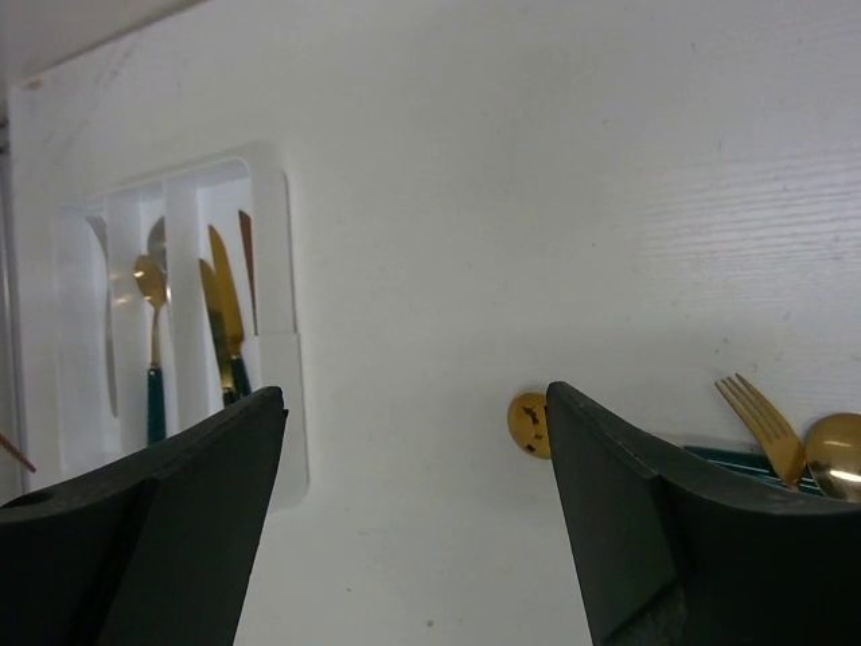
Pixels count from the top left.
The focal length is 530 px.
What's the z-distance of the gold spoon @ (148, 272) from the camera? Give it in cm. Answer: 46.9 cm.
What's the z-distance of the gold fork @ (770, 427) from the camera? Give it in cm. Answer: 26.8 cm.
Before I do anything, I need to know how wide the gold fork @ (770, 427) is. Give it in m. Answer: 0.017 m.
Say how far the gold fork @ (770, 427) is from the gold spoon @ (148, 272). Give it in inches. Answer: 18.9 in.
